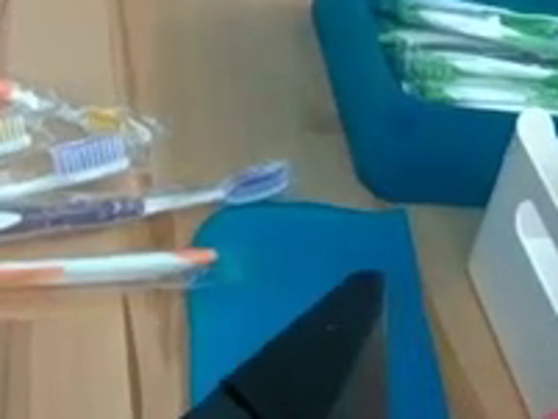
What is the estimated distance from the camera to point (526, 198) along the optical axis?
0.356 meters

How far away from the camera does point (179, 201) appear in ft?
1.309

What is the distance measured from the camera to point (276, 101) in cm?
46.9

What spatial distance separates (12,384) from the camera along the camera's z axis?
328mm

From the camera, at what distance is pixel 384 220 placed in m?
0.419

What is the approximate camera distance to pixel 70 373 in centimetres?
33.6

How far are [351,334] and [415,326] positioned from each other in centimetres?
30.0

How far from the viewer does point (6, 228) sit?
0.365 metres

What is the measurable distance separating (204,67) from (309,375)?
0.406 m

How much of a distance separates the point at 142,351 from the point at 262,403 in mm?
280

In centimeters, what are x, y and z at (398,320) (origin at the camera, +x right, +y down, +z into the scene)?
(5.1, 4.6, 38.1)

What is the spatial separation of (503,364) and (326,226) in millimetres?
99

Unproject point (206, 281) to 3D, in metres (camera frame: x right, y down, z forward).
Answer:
(-0.027, 0.028, 0.374)

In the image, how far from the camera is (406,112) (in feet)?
1.299

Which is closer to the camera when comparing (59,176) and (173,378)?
(173,378)

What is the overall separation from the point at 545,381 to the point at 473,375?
0.111 feet

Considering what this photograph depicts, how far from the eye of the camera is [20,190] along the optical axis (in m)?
0.381

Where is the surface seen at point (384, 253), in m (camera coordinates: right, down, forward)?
(0.048, 0.019, 0.404)
